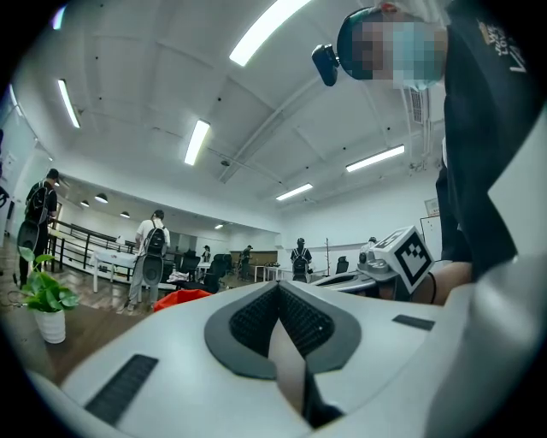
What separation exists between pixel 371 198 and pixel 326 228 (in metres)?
1.638

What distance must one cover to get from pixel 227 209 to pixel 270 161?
1.983 meters

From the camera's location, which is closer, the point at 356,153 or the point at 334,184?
the point at 356,153

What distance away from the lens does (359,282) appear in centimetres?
14.5

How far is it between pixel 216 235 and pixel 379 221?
224.17 inches

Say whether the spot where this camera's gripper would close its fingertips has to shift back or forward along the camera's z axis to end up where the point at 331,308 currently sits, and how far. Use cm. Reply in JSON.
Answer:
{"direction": "back", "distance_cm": 5.0}

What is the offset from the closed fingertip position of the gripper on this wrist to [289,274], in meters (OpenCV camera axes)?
(0.567, 2.085, 4.468)

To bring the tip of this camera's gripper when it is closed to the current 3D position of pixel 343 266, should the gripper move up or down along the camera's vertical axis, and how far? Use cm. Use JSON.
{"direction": "down", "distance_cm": 123.5}

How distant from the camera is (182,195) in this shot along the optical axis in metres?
3.123

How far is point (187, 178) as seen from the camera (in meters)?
3.249

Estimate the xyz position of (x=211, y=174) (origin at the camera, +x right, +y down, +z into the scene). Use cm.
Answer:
(-196.5, -133.1, 373.6)

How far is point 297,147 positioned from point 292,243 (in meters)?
3.381

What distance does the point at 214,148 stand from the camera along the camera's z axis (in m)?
2.830

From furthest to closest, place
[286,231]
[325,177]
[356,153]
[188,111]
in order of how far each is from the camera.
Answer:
[286,231]
[325,177]
[356,153]
[188,111]

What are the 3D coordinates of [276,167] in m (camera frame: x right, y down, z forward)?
(0.070, -1.365, 3.396)

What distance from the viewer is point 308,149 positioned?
2.740 metres

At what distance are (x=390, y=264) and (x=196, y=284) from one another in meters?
2.741

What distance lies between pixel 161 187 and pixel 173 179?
409 mm

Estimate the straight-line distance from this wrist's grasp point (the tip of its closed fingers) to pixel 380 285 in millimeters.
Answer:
133

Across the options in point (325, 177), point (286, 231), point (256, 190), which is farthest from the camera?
point (286, 231)

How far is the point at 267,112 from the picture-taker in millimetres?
2043

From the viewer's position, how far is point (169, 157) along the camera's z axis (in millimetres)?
2899

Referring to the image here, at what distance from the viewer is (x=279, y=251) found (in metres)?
5.342

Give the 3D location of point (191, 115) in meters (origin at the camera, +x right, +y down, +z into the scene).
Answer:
(-1.711, -2.093, 1.983)

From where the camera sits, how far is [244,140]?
2669 mm

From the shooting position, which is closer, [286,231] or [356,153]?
[356,153]

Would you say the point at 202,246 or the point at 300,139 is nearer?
the point at 300,139
